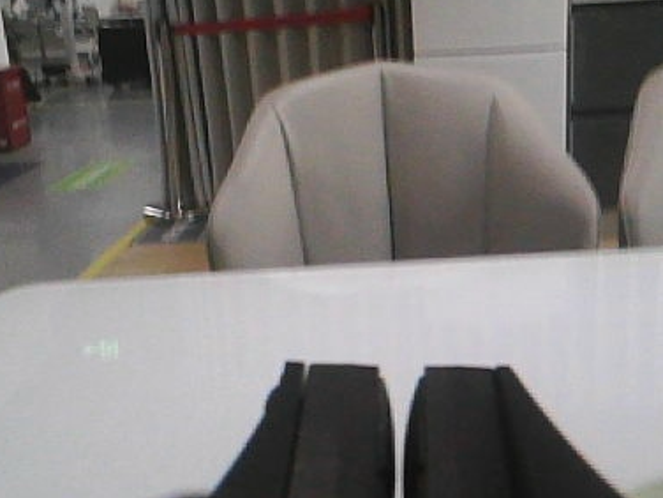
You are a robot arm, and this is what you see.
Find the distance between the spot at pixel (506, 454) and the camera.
It's 0.09m away.
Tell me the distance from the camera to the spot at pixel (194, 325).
I'd estimate 0.75m.
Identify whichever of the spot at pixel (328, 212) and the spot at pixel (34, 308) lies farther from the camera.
The spot at pixel (328, 212) is more distant.
